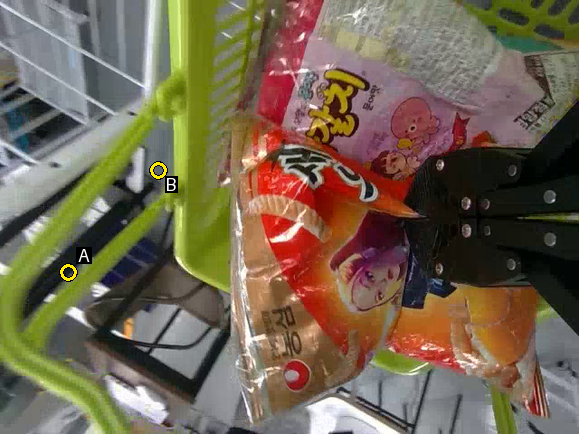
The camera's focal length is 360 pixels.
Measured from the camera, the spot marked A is 1.67 m away.
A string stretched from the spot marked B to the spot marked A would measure 0.67 m.
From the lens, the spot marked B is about 1.94 m away.
